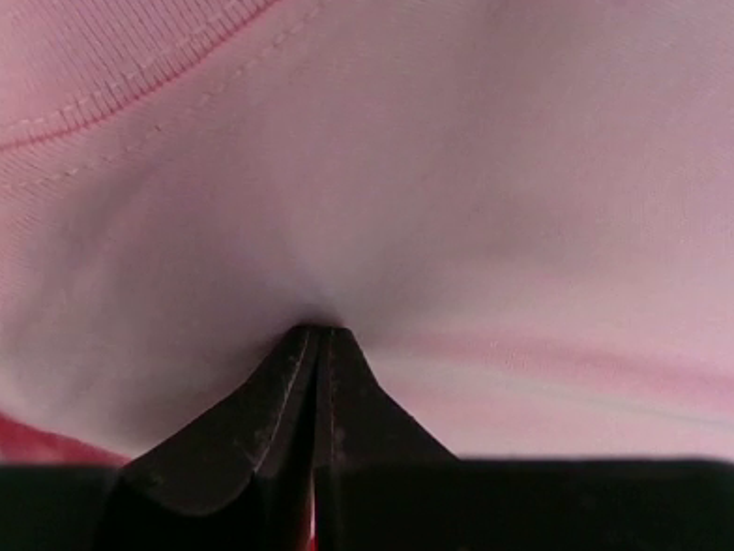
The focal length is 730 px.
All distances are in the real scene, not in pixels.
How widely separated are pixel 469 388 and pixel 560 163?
59mm

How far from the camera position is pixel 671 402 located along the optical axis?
7.22 inches

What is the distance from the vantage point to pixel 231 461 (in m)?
0.08

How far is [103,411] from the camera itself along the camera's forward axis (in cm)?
15.3

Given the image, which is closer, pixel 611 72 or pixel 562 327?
pixel 611 72

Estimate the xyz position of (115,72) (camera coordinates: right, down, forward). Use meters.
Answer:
(-0.037, -0.030, 0.105)

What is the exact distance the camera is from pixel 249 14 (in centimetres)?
10.3

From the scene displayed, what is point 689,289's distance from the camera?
6.20 inches

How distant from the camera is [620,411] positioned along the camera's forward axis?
0.18 metres

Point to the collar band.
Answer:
[208,2]

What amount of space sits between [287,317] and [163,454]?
0.07 meters

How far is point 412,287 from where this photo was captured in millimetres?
144

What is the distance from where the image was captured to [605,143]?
12.9 cm

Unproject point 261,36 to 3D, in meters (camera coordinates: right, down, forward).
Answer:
(-0.016, -0.035, 0.106)

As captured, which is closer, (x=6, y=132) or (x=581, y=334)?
(x=6, y=132)

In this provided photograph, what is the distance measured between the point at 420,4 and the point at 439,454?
0.213 ft

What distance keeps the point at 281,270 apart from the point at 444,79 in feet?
0.15

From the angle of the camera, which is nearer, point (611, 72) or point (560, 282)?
point (611, 72)
